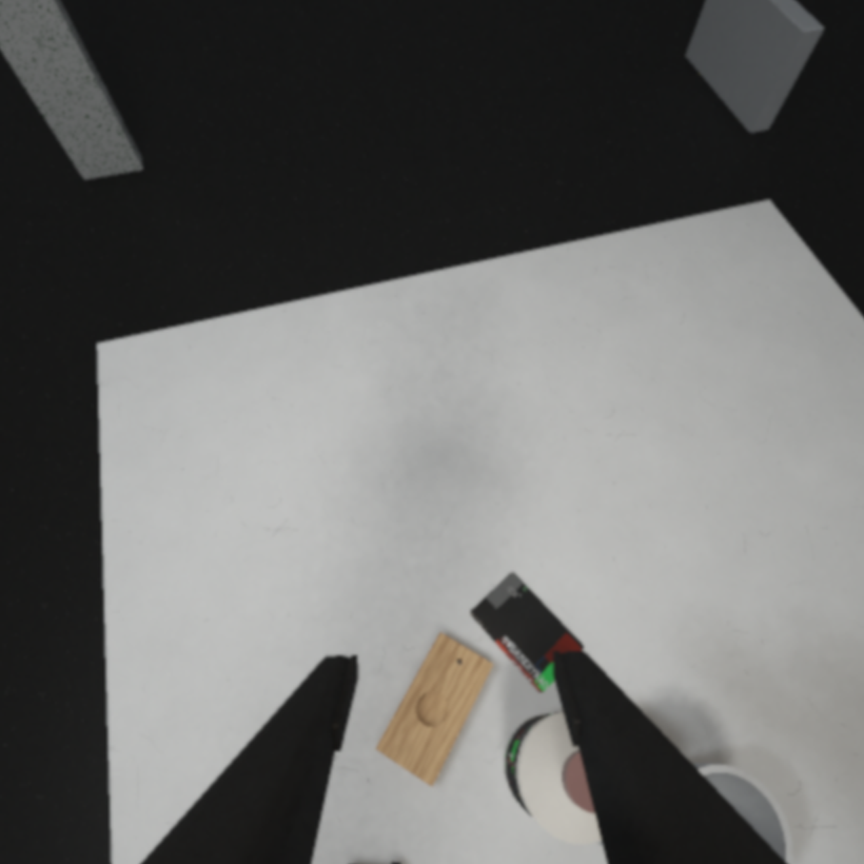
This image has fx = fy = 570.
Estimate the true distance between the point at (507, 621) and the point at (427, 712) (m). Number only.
0.096
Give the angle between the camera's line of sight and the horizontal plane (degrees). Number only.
62
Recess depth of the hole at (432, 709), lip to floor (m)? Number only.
0.007
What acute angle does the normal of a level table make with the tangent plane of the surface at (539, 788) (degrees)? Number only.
38
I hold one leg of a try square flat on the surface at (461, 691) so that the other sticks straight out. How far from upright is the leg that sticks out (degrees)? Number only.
0
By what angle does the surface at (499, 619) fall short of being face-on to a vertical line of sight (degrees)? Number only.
0
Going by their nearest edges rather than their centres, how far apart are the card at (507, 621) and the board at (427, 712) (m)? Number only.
0.014
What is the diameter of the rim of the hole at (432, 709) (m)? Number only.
0.025
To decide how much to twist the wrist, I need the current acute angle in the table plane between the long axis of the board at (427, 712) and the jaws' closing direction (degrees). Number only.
59
